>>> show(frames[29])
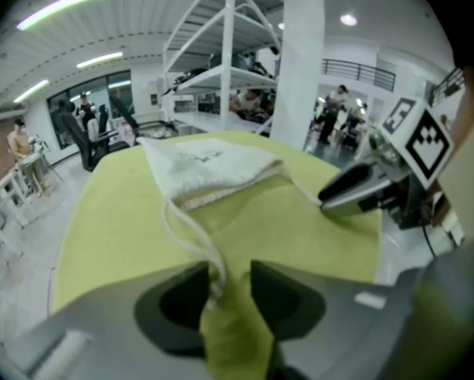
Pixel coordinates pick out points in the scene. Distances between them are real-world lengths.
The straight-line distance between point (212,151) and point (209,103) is 6.271 meters.
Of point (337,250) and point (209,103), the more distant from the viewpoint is point (209,103).
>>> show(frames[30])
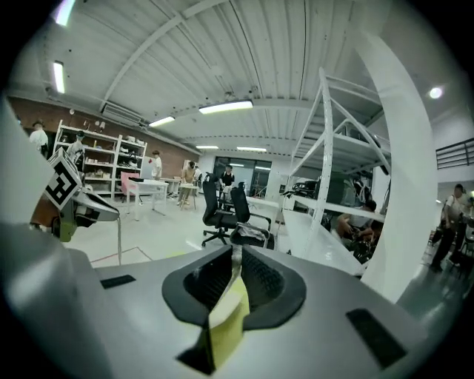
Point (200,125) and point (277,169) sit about 3.486 meters from each other.
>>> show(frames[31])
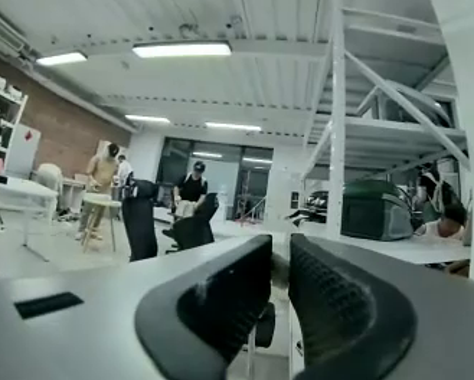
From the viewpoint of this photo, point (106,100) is 4.918 meters away.
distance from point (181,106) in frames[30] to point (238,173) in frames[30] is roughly 3.317 meters
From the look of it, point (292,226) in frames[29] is 0.155 meters from the camera.
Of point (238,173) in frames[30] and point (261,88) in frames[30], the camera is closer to point (261,88) in frames[30].
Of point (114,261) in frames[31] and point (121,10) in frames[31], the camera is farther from point (114,261) in frames[31].
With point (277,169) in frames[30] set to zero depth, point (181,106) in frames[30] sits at -2.118 meters.
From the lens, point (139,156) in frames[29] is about 0.305 meters away.
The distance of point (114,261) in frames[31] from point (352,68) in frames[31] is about 3.427 meters.
